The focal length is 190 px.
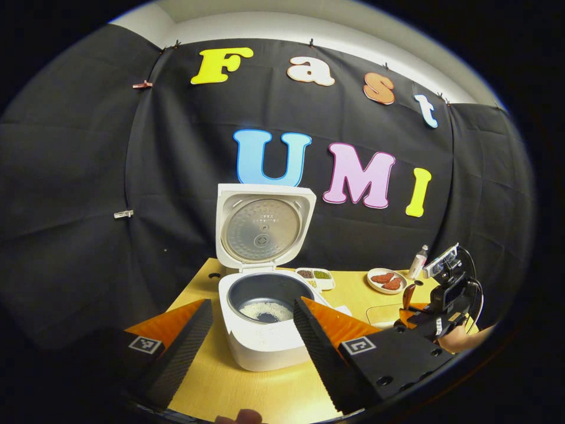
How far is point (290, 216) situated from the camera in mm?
466

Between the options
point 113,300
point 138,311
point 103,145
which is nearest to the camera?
point 103,145

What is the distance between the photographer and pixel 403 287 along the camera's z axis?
646 millimetres

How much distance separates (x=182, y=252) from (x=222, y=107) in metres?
0.793

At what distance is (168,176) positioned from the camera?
703 mm

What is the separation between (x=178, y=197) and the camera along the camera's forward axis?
734mm

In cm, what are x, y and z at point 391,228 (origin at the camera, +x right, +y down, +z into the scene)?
(56.7, 9.1, 84.9)

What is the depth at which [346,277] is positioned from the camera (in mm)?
773

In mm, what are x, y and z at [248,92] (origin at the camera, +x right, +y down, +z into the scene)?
(-124, -599, 665)

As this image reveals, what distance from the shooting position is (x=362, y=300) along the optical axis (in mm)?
600

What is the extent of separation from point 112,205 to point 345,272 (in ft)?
3.643

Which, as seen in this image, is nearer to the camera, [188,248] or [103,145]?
[103,145]

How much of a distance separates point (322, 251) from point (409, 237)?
1.684ft

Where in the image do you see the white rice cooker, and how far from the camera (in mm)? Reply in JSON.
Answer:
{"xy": [262, 341], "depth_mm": 233}

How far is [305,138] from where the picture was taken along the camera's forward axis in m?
0.753

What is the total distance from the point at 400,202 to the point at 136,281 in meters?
1.424

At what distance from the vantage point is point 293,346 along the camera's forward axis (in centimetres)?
22.7

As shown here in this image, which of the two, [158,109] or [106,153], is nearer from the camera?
[106,153]
